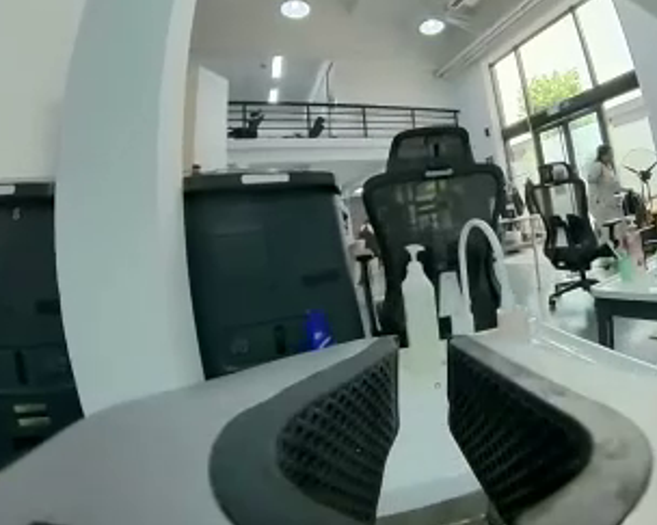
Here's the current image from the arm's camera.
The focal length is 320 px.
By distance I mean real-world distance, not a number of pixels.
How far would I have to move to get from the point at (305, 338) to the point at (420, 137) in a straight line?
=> 759 mm.
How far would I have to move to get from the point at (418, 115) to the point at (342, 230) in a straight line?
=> 6654 mm.
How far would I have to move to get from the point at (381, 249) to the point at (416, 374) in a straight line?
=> 512 mm.
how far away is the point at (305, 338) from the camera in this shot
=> 1042 mm.
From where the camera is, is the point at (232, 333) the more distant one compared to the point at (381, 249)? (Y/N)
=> N.
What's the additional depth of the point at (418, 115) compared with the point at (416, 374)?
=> 5833 mm.
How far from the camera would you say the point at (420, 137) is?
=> 1033 mm.
